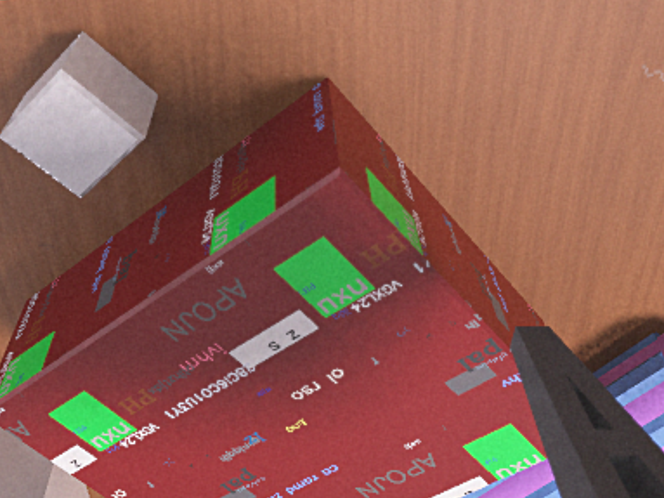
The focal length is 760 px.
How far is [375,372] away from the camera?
5.72 inches

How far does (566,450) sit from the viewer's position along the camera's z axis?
97mm

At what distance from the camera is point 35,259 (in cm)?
16.8

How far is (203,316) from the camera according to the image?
135 millimetres
